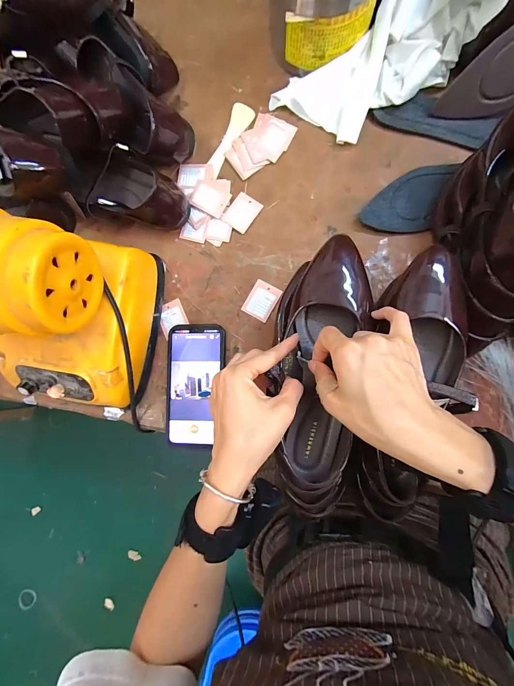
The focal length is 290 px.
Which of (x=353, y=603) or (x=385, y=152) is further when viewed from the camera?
(x=385, y=152)

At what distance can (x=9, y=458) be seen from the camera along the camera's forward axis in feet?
4.13

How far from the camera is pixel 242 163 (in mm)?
419

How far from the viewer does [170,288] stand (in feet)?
1.39

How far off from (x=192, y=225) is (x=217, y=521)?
367mm

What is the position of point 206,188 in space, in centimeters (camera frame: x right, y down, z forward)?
(-7.2, -22.0, 42.0)

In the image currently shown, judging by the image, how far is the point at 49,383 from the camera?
0.35 metres

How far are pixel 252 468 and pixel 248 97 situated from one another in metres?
0.50

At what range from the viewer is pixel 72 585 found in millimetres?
1468

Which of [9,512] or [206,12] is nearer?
[206,12]

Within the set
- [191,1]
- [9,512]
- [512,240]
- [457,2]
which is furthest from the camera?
[9,512]

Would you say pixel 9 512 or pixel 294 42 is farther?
pixel 9 512

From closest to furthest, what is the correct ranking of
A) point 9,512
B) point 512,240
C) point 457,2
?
point 512,240
point 457,2
point 9,512

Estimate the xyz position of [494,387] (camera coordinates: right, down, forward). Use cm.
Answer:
(29.7, 5.6, 36.8)

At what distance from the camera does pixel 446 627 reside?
26.9 centimetres

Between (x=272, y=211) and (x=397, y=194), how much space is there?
16.9 centimetres

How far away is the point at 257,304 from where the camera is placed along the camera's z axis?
1.331ft

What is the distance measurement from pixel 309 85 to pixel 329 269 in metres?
0.30

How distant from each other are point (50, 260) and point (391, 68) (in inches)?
19.35

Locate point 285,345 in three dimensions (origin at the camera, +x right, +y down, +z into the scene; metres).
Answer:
(0.027, 0.003, 0.285)

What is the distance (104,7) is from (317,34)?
0.873 feet

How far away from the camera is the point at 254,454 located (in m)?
0.24

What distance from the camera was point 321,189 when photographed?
1.347 ft
